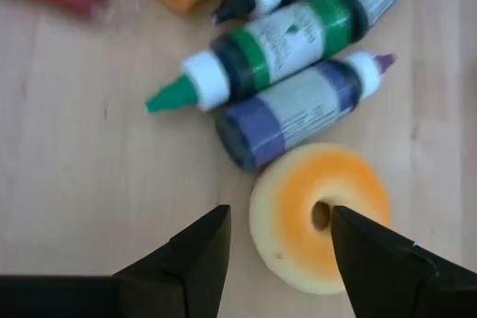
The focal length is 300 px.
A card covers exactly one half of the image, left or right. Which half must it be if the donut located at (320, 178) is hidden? Right.
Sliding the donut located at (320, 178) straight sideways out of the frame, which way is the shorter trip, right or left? Right.
